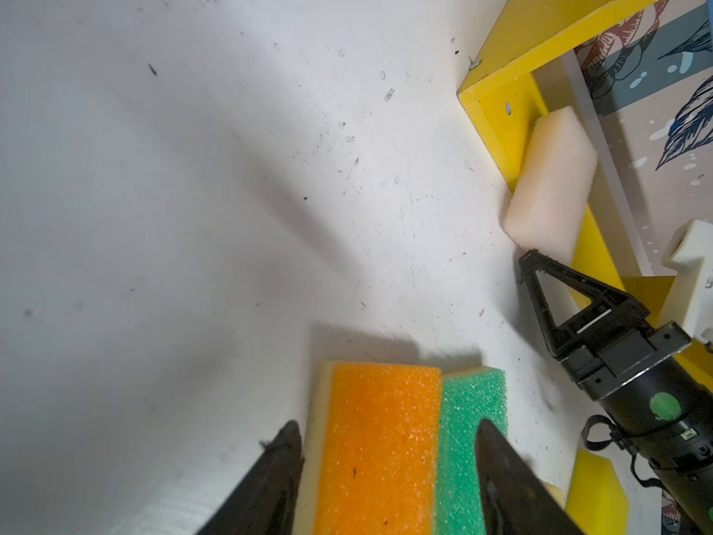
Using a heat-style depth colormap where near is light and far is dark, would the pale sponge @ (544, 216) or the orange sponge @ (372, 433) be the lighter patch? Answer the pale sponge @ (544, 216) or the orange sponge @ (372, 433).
the orange sponge
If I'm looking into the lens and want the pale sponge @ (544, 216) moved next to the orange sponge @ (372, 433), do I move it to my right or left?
right
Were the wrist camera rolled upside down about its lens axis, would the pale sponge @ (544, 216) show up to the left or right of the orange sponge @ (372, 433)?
left
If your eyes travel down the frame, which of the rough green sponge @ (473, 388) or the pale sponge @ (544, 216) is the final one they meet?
the rough green sponge
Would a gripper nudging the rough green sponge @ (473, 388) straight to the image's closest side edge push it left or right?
right
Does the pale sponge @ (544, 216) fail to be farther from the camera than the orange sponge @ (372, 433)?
no
